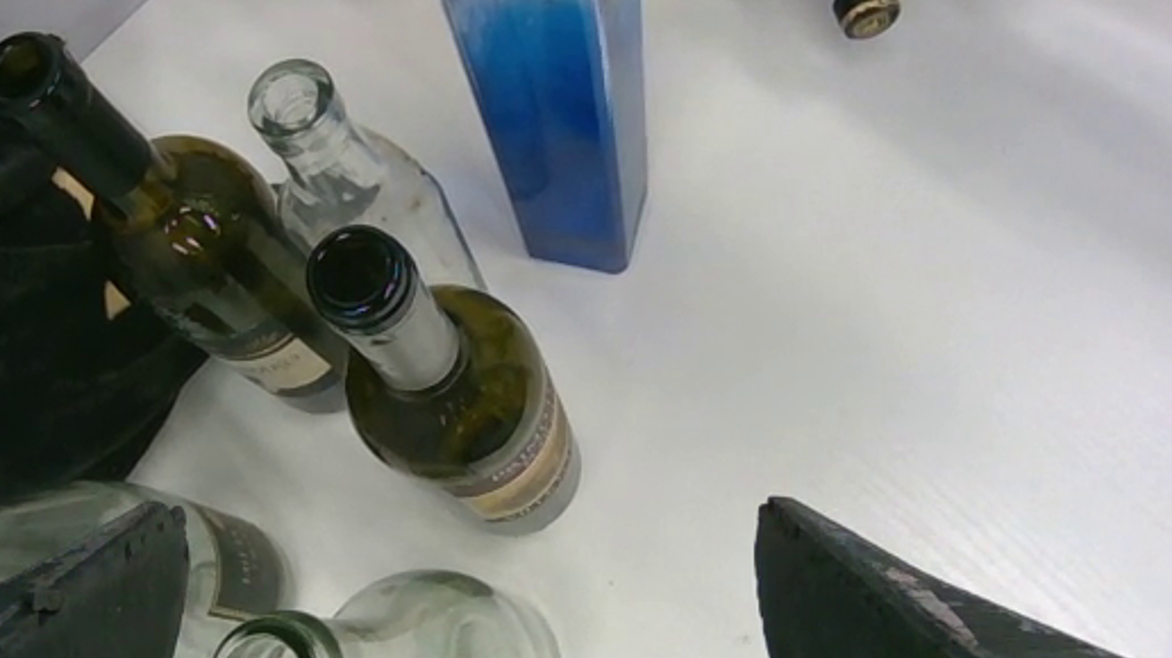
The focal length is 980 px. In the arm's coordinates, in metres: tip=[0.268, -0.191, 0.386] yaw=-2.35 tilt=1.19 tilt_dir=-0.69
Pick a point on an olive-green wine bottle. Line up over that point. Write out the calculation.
Olive-green wine bottle: pixel (459, 418)
Going straight down, the gripper lands at: (622, 638)
Gap right in the image: about -0.041 m
Gap up in the image: about 0.065 m
Image right, in the arm's axes = (cos(yaw), sin(yaw)) = (cos(-2.35), sin(-2.35)) = (-0.703, -0.711)
Image up, in the arm's axes = (-sin(yaw), cos(yaw)) = (0.711, -0.703)
Move = gap right * image right + gap up * image up = -0.041 * (-0.703, -0.711) + 0.065 * (0.711, -0.703) = (0.075, -0.017) m
Target = tip + move = (0.268, -0.191) + (0.075, -0.017) = (0.343, -0.208) m
Length of the move = sqrt(0.075^2 + (-0.017)^2) = 0.077 m
Lined up already (within 0.02 m)? 0.077 >= 0.02, so no
